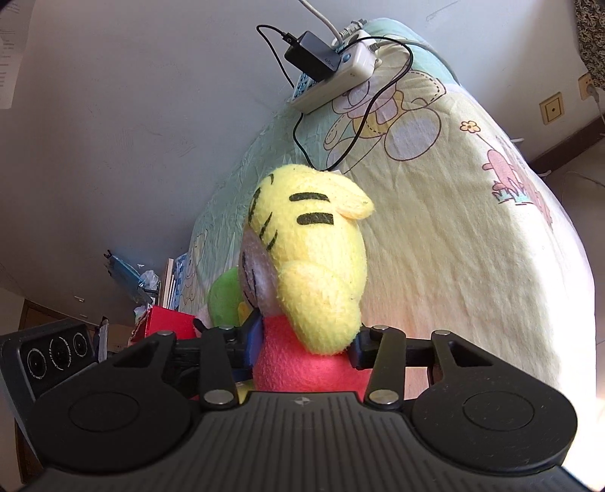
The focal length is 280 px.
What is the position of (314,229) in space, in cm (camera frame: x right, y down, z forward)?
(0.4, -0.7, 12.0)

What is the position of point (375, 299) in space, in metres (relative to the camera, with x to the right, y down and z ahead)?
(0.056, 0.042, 0.219)

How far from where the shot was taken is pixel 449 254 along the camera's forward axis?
17.8 cm

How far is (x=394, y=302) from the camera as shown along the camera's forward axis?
203mm

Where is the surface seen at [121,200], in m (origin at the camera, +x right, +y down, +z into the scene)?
(-0.584, -0.148, 0.759)

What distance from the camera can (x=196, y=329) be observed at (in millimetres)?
340

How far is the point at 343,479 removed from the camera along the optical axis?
0.112 feet

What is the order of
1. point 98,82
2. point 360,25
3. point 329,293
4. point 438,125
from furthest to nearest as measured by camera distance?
point 98,82 > point 360,25 > point 438,125 > point 329,293

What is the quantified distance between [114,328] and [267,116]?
4.702 ft

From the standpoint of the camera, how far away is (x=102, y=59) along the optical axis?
375 millimetres

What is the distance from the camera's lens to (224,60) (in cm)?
44.5

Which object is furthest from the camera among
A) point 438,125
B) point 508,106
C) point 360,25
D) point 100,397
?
point 508,106

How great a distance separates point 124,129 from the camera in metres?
0.54

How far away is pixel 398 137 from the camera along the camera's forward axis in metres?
0.25

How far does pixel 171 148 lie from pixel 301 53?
0.46 m

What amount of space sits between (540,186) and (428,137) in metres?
0.11

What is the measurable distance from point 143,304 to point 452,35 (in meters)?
1.42

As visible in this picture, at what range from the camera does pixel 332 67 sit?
0.32 m

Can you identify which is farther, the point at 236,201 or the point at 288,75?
the point at 236,201

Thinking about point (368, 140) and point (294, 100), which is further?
point (294, 100)

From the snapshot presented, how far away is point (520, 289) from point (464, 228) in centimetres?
6.0

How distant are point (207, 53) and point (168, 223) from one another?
1.953ft
